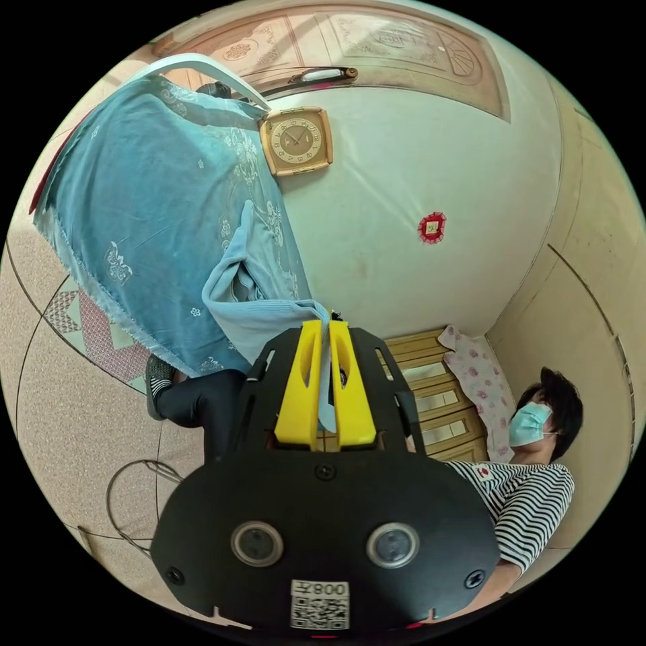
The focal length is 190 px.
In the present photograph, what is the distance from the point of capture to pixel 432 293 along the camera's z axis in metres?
2.05

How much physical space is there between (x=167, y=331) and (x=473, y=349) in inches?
131.61

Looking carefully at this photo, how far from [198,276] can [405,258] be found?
1.77m

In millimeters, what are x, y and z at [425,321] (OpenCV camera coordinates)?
(1452, -98, 2491)

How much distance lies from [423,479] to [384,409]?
3.2cm

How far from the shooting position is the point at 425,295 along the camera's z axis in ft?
6.78

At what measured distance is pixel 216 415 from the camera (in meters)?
0.42

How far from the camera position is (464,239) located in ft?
4.78

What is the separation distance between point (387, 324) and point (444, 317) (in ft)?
3.03

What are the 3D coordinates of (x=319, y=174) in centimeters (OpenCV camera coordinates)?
(-3.9, -105.9, 104.6)

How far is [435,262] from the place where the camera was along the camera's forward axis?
1.69 metres

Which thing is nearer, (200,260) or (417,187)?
(200,260)

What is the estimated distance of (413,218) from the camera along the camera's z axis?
4.363 ft

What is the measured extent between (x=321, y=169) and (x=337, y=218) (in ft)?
1.30

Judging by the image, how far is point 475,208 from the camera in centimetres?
118.8

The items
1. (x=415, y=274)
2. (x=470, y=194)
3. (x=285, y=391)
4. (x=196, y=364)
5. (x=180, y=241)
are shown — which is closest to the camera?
(x=285, y=391)

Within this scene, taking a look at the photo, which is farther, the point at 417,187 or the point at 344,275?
the point at 344,275

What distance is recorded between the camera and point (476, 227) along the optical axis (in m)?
1.34

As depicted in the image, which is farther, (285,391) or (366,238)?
(366,238)

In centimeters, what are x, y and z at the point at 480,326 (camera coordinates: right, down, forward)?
(277.6, -3.7, 269.2)

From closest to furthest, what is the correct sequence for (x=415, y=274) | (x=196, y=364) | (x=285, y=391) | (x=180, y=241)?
(x=285, y=391) < (x=180, y=241) < (x=196, y=364) < (x=415, y=274)

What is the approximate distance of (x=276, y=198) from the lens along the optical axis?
97.4 cm

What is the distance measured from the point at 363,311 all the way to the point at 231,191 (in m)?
1.94
